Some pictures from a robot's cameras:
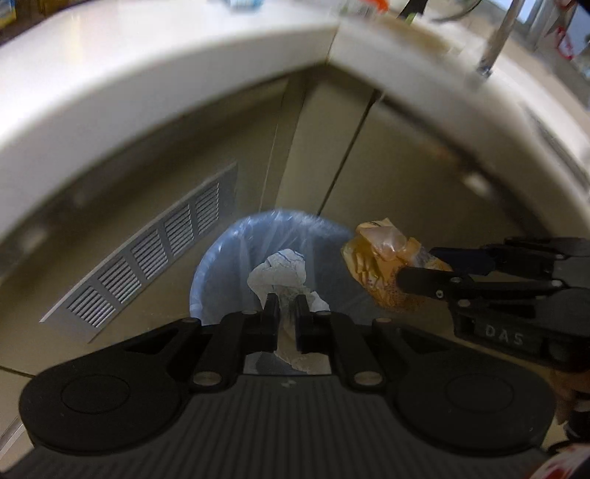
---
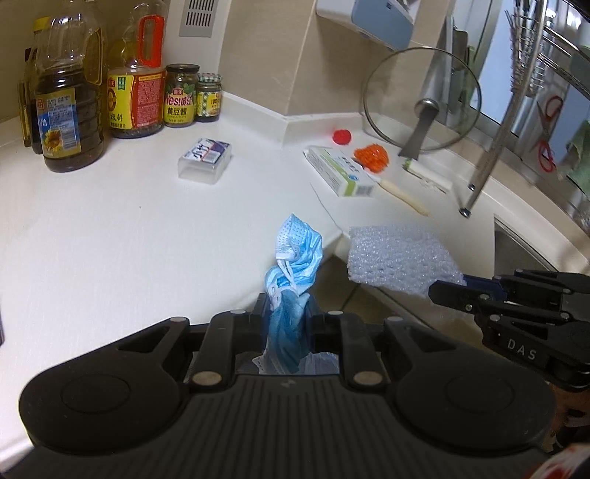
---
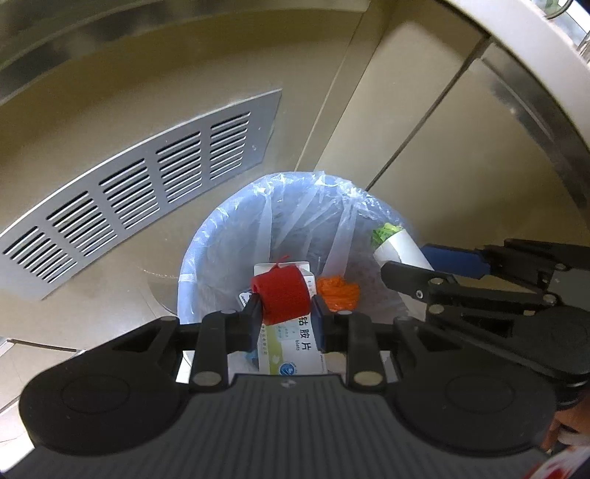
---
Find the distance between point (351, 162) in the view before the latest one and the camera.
Roughly 45.9 centimeters

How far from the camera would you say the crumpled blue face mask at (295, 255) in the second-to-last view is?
Roughly 17.4 centimeters

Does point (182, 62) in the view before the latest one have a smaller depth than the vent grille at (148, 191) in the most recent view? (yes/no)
No

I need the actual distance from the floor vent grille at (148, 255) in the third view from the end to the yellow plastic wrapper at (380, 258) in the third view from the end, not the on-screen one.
Roughly 19.0 centimeters

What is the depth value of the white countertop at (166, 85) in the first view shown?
Roughly 10.7 centimeters

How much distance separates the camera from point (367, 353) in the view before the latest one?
Roughly 7.1 centimeters

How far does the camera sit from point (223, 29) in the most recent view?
Roughly 9.6 centimeters

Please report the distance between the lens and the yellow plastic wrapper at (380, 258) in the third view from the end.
Roughly 18.5 centimeters

